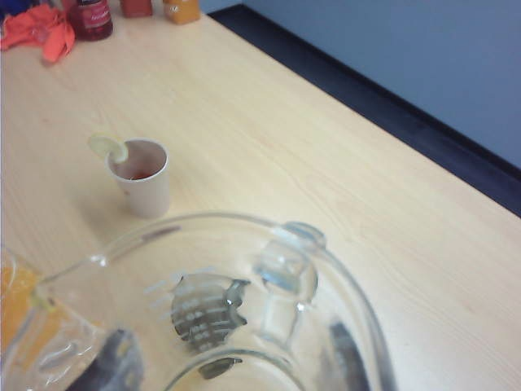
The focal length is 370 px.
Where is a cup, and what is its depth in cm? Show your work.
Location: (149, 160)
Edge pixels: (126, 141), (166, 211)
Span in pixels = √((166 - 126)² + (211 - 141)²) = 81 px
True span ≈ 10.8 cm
Depth = focal length × true span / span in pixels = 370 × 10.8 / 81 = 49.3 cm
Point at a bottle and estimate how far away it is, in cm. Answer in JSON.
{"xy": [89, 15], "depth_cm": 76.5}
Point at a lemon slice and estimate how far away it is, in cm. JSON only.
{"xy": [103, 146], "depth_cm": 46.1}
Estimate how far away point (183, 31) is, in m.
0.86
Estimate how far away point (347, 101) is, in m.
2.04
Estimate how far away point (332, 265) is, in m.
0.48
